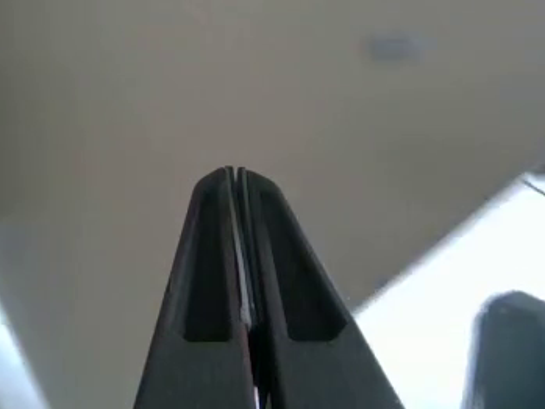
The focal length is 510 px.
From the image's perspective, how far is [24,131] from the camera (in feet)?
1.530

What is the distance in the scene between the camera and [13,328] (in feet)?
2.274

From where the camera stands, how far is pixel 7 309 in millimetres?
686

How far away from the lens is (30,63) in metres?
0.412
